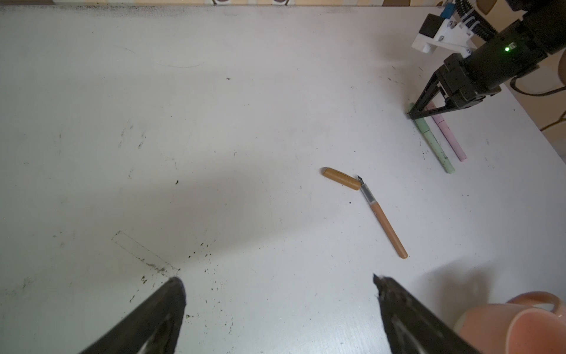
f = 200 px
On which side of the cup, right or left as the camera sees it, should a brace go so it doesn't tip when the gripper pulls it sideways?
Left.
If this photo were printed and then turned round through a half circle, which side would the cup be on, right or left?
Left.
